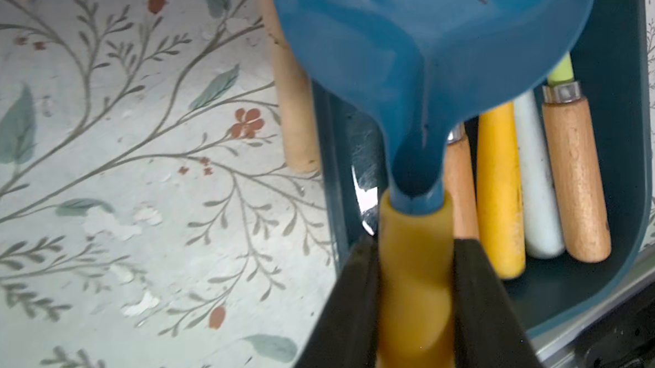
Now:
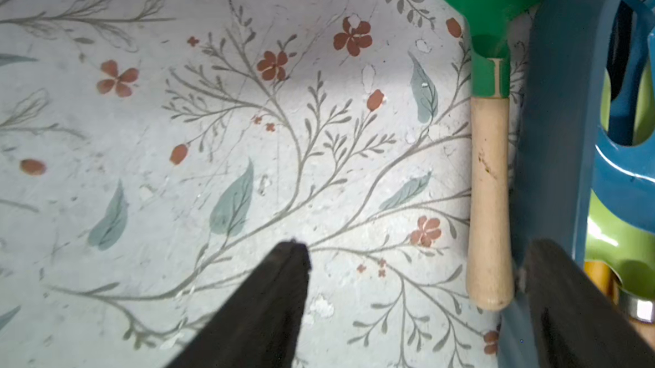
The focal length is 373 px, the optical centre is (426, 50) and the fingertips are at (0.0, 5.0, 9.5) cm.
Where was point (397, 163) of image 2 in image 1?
[197, 62]
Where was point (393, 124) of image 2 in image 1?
[183, 24]
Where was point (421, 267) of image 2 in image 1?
[250, 159]
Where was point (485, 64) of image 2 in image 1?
out of view
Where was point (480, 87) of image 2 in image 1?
out of view
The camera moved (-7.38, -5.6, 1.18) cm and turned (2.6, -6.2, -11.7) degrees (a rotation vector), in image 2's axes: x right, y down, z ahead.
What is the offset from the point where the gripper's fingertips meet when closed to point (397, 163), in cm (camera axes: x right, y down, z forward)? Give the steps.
Same point in image 1: (197, 62)
Lens distortion: small
With the camera's turn undone = (197, 62) rotated by (-2.6, 6.2, 11.7) degrees = (250, 38)
Parallax in x = 250 - 397 = -147 px
Pixels from centre = 250 - 426 = -176 px
Depth = (focal length × move right - pixels from centre × move ahead) / parallax = (373 × (-7.38) - (-176) × 1.18) / (-147) = (-2752.74 - (-207.68)) / (-147) = -2545.06 / (-147) = 17.3 cm
Right of the camera ≈ -1.3 cm
Down from the camera ≈ 4.9 cm
Offset = (right, down, depth) - fingertips = (-1.3, 4.9, 17.3) - (0.0, 5.0, 9.5) = (-1.3, -0.1, 7.8) cm
Is that point where the fingertips would close? no
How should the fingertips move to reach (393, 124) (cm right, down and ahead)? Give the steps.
Same point in image 1: (183, 24)
Lens distortion: small
With the camera's turn undone = (183, 24) rotated by (-2.6, 6.2, 11.7) degrees = (245, 0)
Parallax in x = 245 - 393 = -148 px
Pixels from centre = 245 - 426 = -181 px
Depth = (focal length × move right - pixels from centre × move ahead) / parallax = (373 × (-7.38) - (-181) × 1.18) / (-148) = (-2752.74 - (-213.58)) / (-148) = -2539.16 / (-148) = 17.2 cm
Right of the camera ≈ -1.5 cm
Down from the camera ≈ 3.2 cm
Offset = (right, down, depth) - fingertips = (-1.5, 3.2, 17.2) - (0.0, 5.0, 9.5) = (-1.5, -1.8, 7.7) cm
Is that point where the fingertips would close? no
